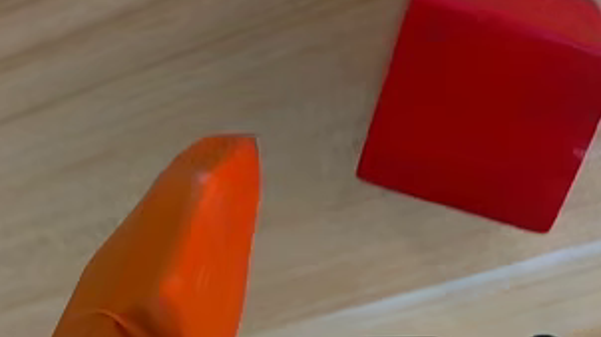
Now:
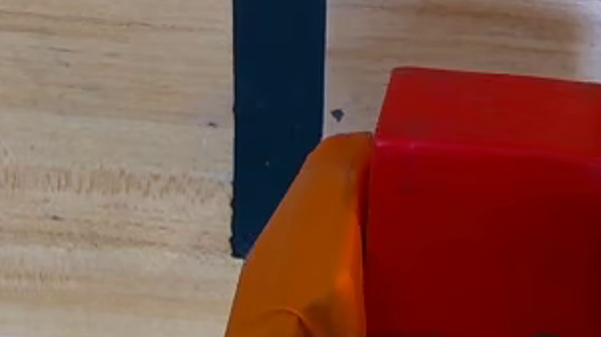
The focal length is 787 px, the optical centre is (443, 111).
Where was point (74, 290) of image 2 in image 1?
out of view
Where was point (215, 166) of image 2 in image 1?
out of view
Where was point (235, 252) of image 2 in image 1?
out of view
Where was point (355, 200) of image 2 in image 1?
moved
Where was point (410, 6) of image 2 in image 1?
out of view
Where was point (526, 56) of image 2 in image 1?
out of view
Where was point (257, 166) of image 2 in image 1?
out of view
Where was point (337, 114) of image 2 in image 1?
out of view
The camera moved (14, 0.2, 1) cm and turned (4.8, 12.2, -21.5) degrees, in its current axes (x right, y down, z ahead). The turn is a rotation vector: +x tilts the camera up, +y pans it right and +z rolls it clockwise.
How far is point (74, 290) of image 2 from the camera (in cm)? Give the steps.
Match in image 1: out of view, so can't triangulate
Depth ≈ 18.9 cm
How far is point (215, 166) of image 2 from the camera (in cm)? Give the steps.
Match in image 1: out of view, so can't triangulate
Depth ≈ 17.9 cm
